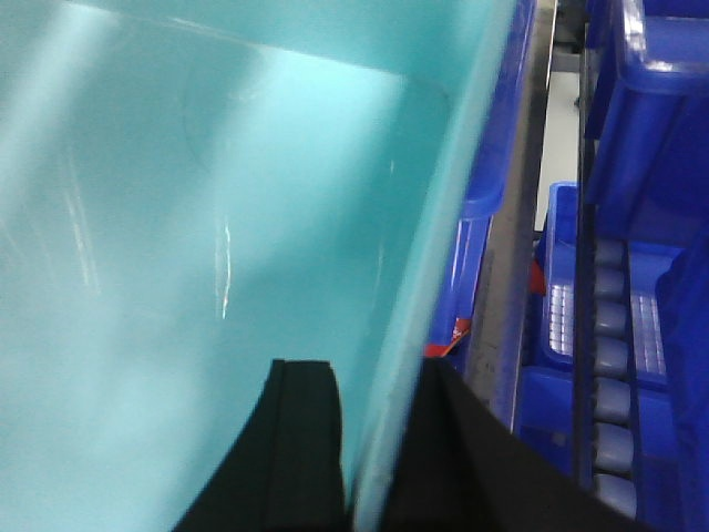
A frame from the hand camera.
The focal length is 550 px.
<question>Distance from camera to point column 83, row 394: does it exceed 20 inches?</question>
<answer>nope</answer>
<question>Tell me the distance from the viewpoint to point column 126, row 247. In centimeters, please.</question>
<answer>21.7 centimeters</answer>
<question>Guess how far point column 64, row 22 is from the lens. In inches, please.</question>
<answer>9.1 inches</answer>
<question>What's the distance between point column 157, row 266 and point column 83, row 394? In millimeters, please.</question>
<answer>55 millimeters</answer>
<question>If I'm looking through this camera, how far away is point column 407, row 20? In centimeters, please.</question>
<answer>21.7 centimeters</answer>
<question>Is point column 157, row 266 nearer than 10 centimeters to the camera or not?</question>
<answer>nope</answer>
